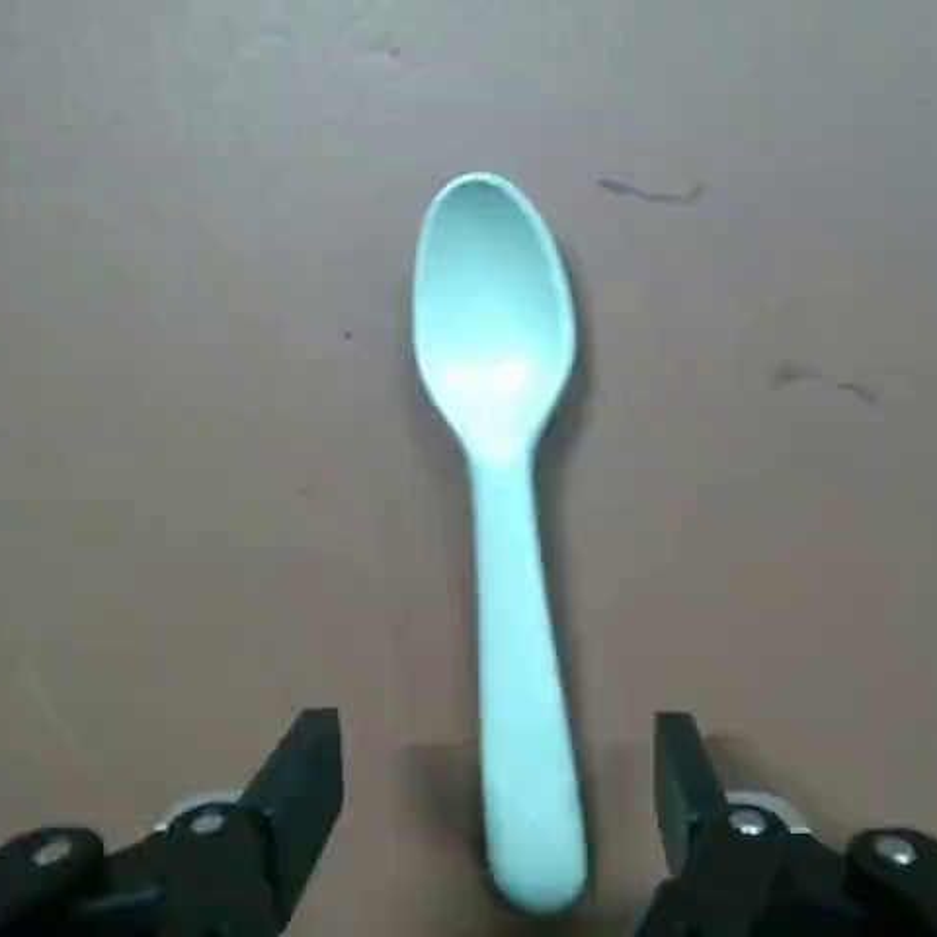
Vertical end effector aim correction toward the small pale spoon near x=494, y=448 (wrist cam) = Up
